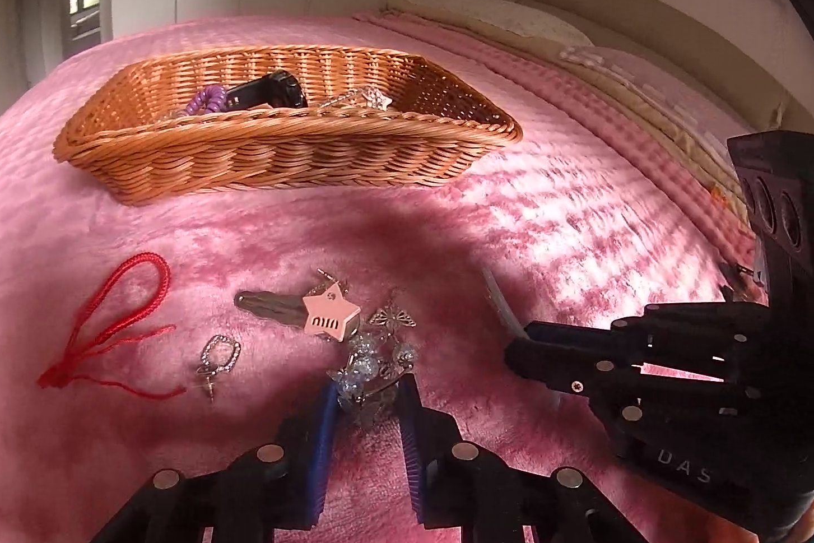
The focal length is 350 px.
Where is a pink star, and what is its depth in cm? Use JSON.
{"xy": [330, 314], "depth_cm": 13.7}
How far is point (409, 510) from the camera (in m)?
0.101
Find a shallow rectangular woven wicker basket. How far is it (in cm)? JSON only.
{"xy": [442, 125], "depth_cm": 16.4}
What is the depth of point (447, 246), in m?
0.189
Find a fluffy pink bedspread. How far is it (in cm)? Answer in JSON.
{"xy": [582, 236], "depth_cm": 23.4}
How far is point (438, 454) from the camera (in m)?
0.080
